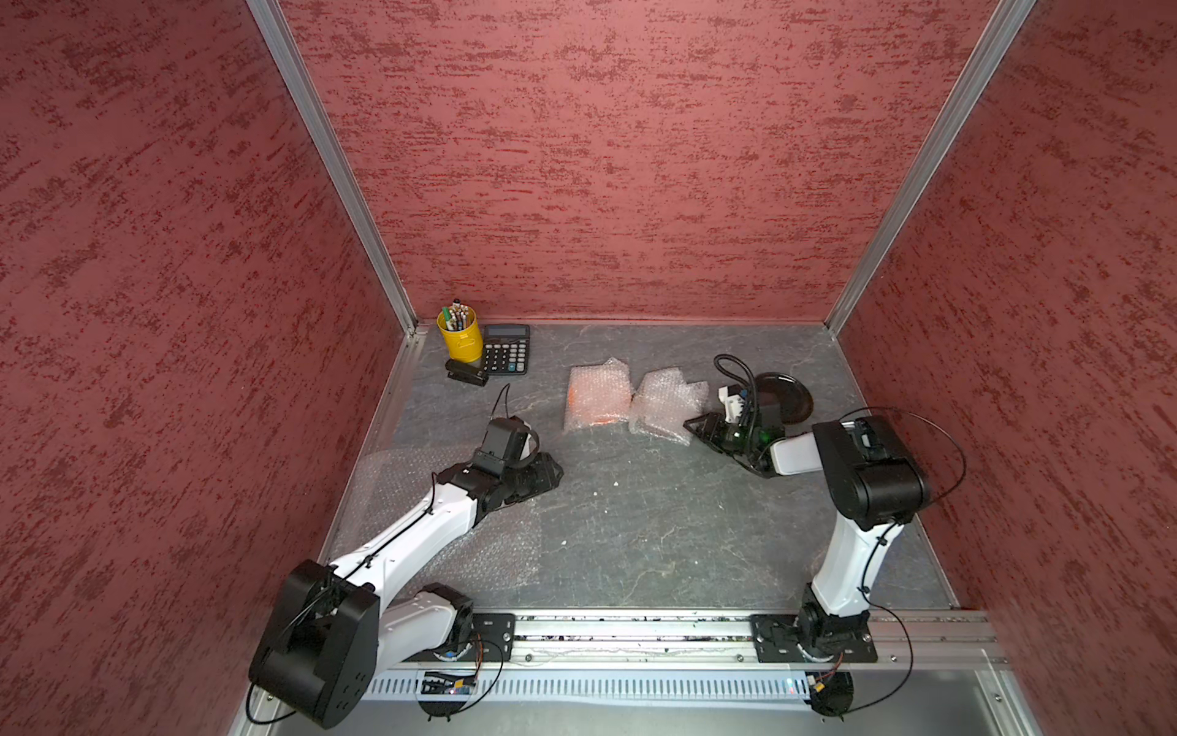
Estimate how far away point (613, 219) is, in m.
1.007
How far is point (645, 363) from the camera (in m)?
1.148
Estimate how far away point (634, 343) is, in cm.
119.4
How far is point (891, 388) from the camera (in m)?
1.048
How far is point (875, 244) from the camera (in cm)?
104.3
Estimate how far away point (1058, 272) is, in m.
0.656
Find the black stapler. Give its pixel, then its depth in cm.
(468, 372), 108.8 cm
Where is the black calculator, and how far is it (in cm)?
(505, 349), 114.3 cm
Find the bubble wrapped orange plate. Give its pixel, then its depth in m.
(598, 401), 1.024 m
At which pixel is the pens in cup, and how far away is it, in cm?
(456, 318), 101.2 cm
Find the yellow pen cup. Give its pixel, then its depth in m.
(460, 329), 1.052 m
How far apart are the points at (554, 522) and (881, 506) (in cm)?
57.7
